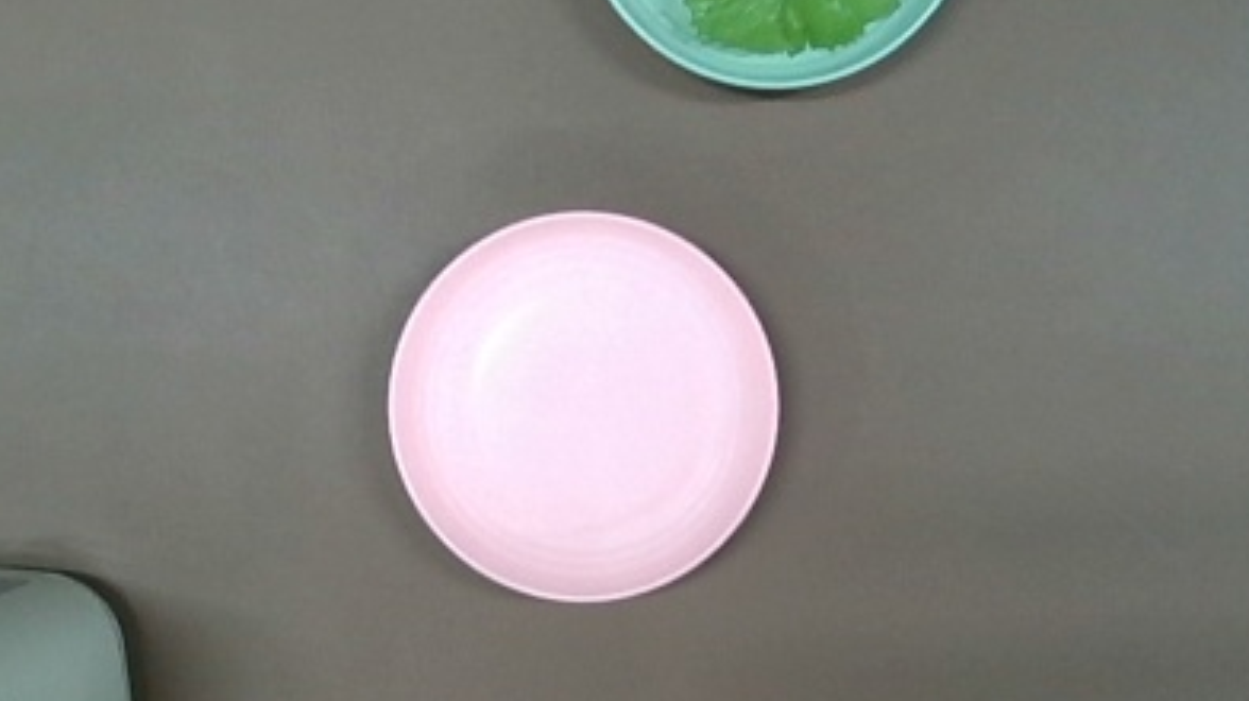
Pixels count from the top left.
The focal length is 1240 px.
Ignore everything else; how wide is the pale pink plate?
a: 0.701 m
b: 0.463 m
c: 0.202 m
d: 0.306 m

c

